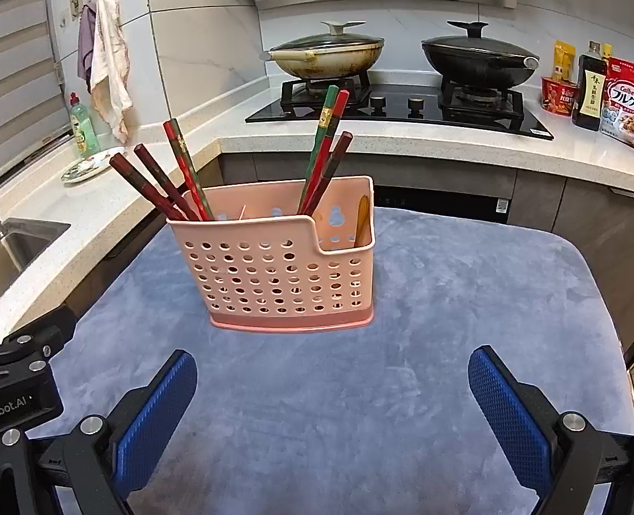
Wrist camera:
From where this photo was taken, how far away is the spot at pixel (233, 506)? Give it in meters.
about 0.217 meters
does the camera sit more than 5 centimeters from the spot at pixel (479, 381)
yes
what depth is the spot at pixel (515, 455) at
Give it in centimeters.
about 7.2 centimeters
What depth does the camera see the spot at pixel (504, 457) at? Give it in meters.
about 0.220 meters
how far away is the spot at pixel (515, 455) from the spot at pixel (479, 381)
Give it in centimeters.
about 3.5 centimeters
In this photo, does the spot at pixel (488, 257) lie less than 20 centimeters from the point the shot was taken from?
no
